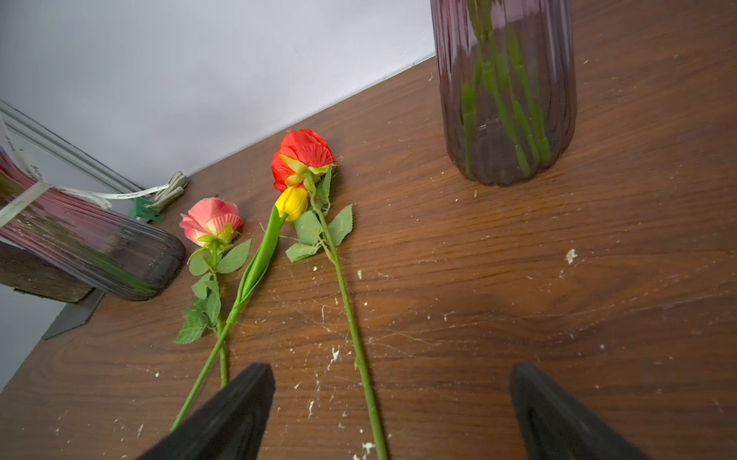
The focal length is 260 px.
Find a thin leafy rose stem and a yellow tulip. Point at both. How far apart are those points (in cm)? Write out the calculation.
Thin leafy rose stem: pixel (362, 366), depth ~ 19.6 cm
Yellow tulip: pixel (290, 205), depth ~ 31.9 cm
Difference across the image ~ 15.7 cm
Depth difference = 31.9 - 19.6 = 12.3 cm
Total distance = sqrt(difference across the image**2 + depth difference**2) = sqrt(15.7**2 + 12.3**2) = 19.9 cm
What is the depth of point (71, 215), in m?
0.32
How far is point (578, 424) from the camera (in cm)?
6.3
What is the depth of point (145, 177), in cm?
70.9
